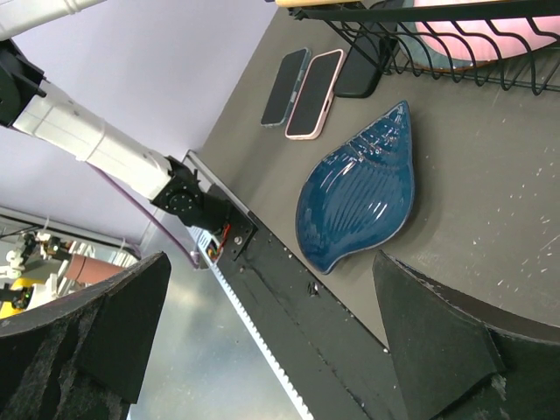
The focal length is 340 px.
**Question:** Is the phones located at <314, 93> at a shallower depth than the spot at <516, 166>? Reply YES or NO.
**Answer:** NO.

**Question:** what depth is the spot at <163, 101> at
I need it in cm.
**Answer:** 78.6 cm.

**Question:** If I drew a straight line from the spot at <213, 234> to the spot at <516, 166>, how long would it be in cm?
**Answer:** 47.1 cm.

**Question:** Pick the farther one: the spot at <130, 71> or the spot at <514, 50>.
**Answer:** The spot at <130, 71>.

